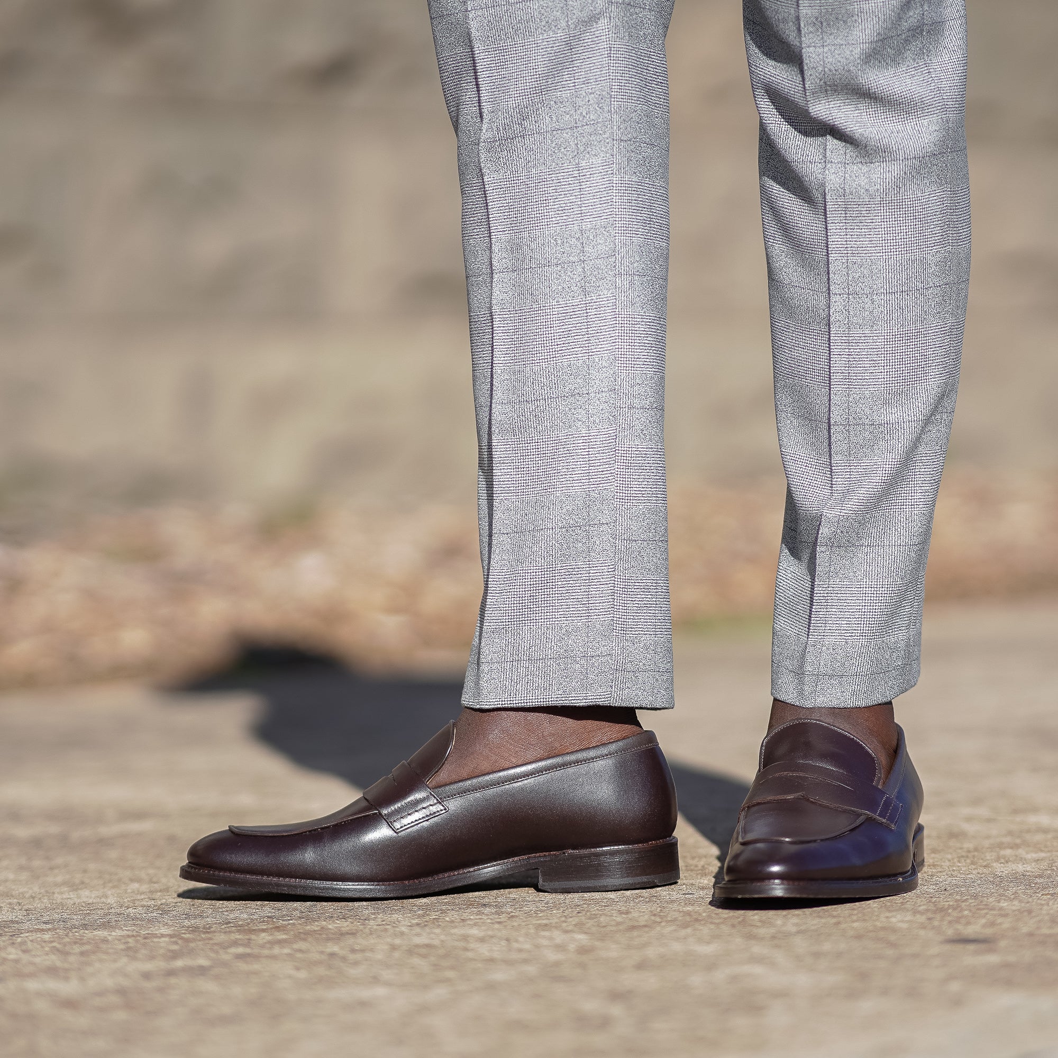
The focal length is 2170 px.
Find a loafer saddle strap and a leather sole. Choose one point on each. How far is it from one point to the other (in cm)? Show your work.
Loafer saddle strap: pixel (823, 790), depth: about 127.1 cm
Leather sole: pixel (497, 872), depth: about 131.9 cm
Difference across the image: about 20.0 cm
Depth difference = 131.9 - 127.1 = 4.8 cm
Distance = sqrt(difference across the image^2 + depth difference^2) = sqrt(20.0^2 + 4.8^2) = 20.6 cm
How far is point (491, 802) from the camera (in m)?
1.311
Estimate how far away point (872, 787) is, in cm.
128.6
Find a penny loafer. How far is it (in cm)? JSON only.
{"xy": [472, 829], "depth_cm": 131.0}
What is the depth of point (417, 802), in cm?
131.1
